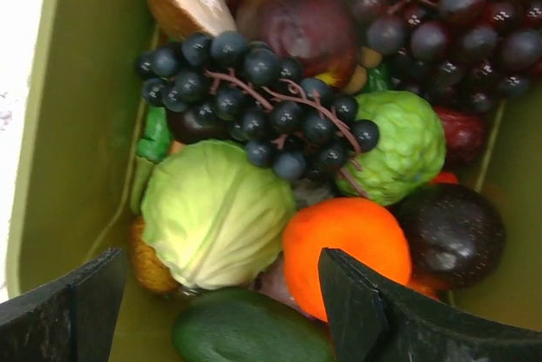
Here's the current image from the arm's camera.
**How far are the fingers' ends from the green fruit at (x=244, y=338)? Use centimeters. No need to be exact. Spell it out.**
eight centimetres

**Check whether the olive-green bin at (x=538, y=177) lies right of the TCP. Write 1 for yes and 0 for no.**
1

